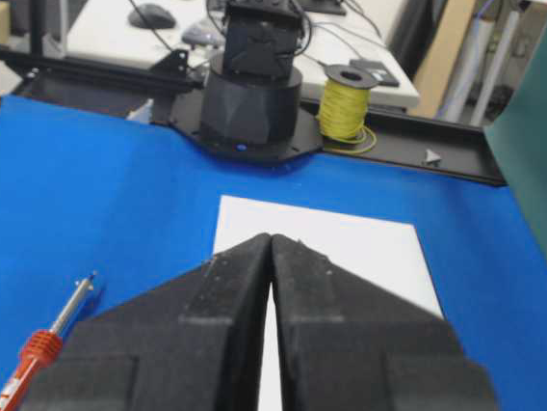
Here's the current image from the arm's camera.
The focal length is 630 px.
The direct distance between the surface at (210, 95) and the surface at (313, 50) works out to 54.3 cm.
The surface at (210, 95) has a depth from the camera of 78.9 cm.
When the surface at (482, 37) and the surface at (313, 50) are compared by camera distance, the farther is the surface at (482, 37).
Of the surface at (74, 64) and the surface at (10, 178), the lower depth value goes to the surface at (10, 178).
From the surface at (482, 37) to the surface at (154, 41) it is 155.8 cm.
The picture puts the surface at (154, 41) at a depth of 115.1 cm.
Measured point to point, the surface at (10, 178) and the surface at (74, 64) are 33.6 cm apart.
